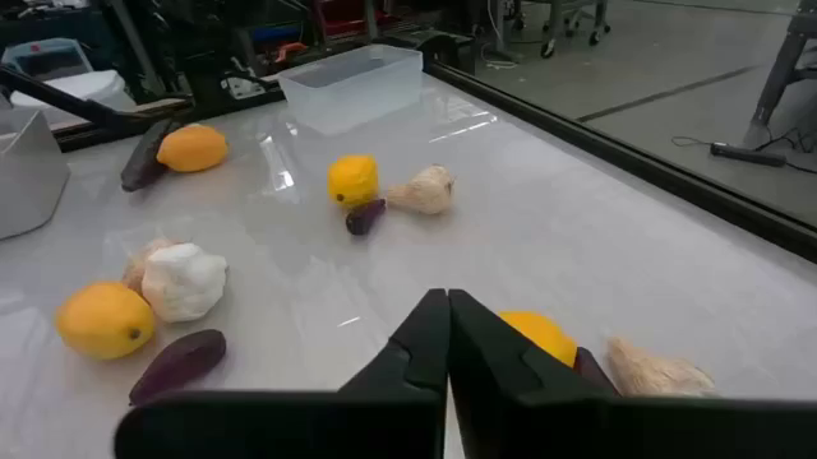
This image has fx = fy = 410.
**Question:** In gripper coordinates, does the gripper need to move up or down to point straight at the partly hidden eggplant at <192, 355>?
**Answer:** down

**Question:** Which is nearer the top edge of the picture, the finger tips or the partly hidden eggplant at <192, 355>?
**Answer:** the finger tips

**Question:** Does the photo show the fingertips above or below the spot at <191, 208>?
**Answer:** below

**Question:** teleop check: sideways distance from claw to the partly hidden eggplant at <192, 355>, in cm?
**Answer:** left: 14.7 cm

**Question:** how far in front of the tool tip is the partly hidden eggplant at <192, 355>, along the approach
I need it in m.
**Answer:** 0.117 m

